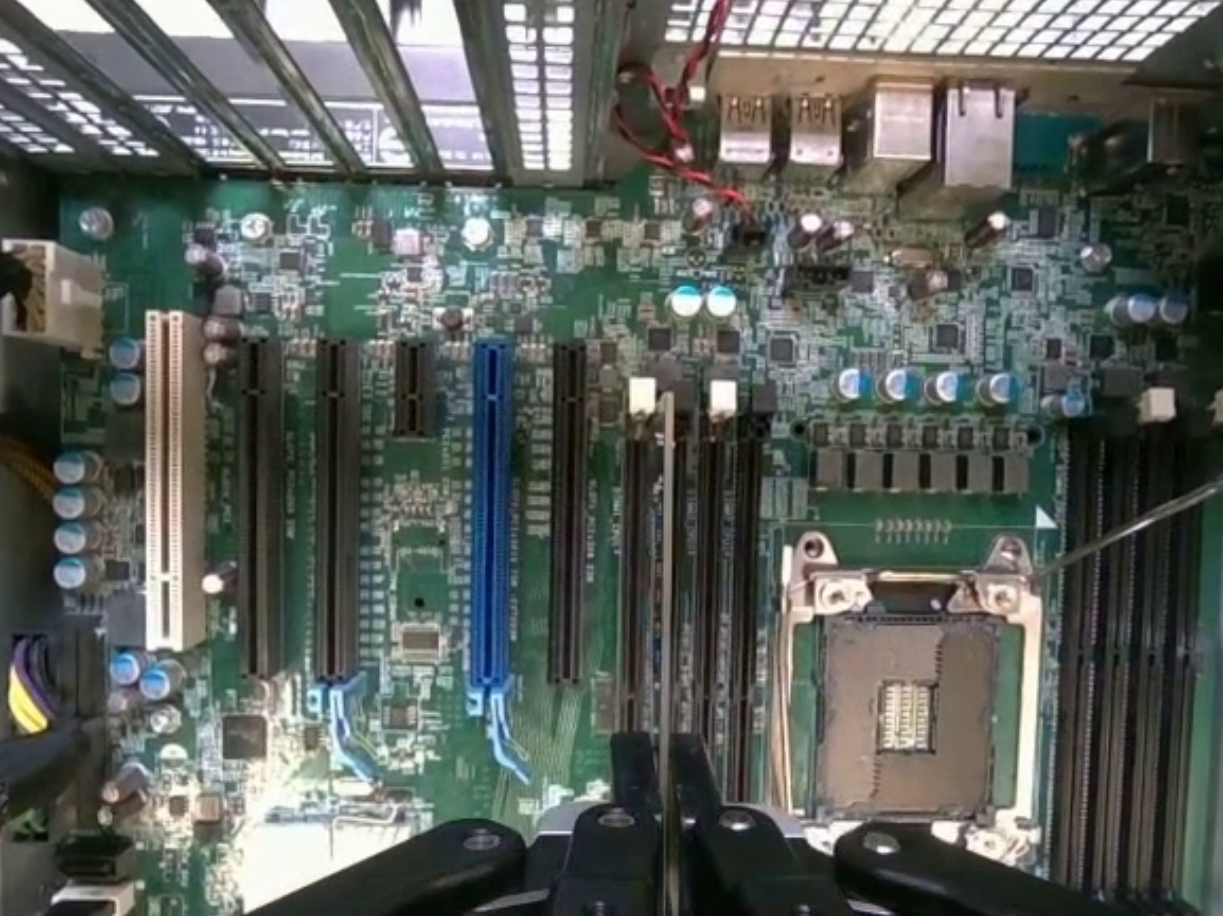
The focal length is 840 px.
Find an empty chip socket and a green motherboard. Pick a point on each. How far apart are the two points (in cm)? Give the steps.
Empty chip socket: at (910, 709), depth ≈ 23.2 cm
Green motherboard: at (424, 560), depth ≈ 22.7 cm
Offset across the image ≈ 14.1 cm
Depth offset = 23.2 - 22.7 = 0.5 cm
Total distance = sqrt(offset across the image^2 + depth offset^2) = sqrt(14.1^2 + 0.5^2) = 14.1 cm
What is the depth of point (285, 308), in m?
0.222
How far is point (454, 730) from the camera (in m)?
0.229
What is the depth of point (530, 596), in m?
0.229
